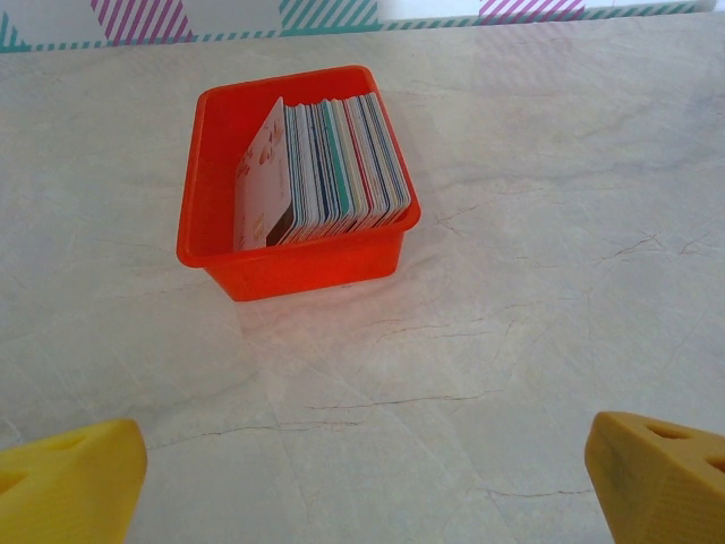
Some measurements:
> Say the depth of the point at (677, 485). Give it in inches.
Around 2.7 inches
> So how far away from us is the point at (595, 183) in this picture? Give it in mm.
Around 238 millimeters
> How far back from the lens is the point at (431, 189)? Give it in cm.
Around 24.4 centimeters
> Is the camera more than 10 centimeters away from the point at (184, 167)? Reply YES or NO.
YES
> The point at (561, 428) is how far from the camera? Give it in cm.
Around 15.9 centimeters
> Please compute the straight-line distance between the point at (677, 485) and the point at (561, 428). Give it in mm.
Around 97 millimeters
